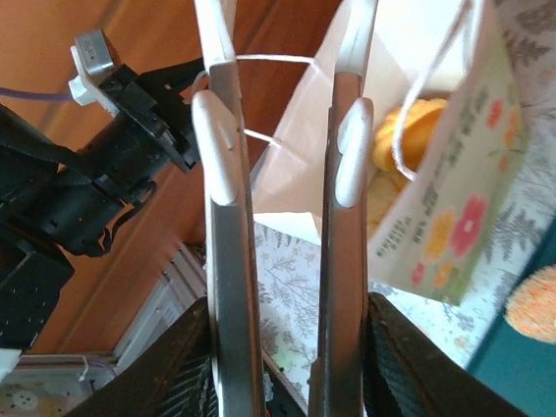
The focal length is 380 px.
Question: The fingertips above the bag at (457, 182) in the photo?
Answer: No.

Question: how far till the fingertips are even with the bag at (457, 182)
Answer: Looks like 21.3 cm.

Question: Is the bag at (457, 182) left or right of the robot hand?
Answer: Should be right.

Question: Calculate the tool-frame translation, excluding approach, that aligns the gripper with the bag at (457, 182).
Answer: It's 14.3 cm right and 7.0 cm down.

